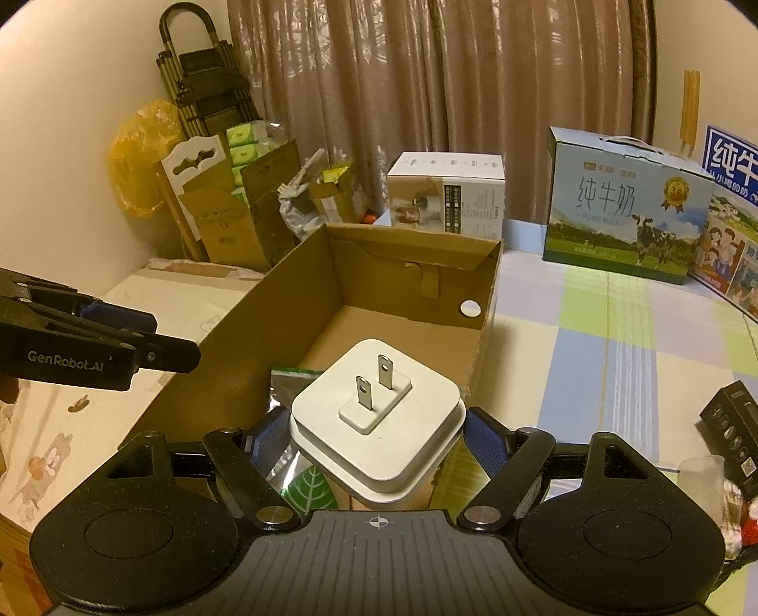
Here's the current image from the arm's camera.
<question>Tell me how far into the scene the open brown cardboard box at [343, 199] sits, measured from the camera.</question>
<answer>By my estimate, the open brown cardboard box at [343, 199] is 104.3 cm from the camera.</answer>
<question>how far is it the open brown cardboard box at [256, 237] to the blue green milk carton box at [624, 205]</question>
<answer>The 3D distance between the open brown cardboard box at [256, 237] and the blue green milk carton box at [624, 205] comes to 100.9 cm.</answer>
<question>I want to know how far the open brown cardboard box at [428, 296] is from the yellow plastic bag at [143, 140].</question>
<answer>distance from the open brown cardboard box at [428, 296] to the yellow plastic bag at [143, 140] is roughly 130.4 cm</answer>
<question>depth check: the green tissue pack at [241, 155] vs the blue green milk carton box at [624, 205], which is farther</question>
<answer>Comparing how far the green tissue pack at [241, 155] and the blue green milk carton box at [624, 205] are from the camera, the farther is the green tissue pack.</answer>
